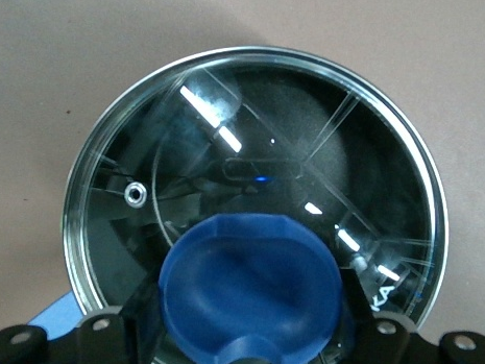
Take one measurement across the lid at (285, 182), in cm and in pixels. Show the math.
Actual size ≈ 16.9 cm
Edges: (70, 175), (440, 188)
Size in pixels = √((440 - 70)² + (188 - 175)²) = 370 px
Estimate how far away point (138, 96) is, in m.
0.180
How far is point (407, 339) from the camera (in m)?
0.109
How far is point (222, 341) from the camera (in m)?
0.138
